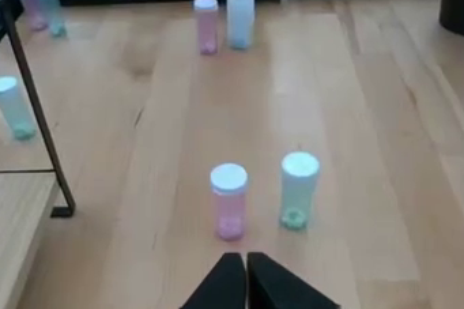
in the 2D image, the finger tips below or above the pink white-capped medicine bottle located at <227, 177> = below
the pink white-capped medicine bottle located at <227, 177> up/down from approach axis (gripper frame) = 0.04 meters down
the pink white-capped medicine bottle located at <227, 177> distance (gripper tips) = 0.21 meters
